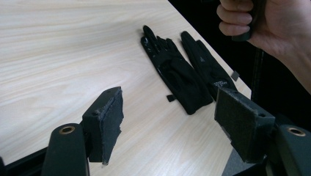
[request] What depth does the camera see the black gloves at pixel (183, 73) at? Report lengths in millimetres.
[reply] Approximately 338mm.
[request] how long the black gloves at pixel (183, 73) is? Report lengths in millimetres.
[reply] Best guess, 210mm.
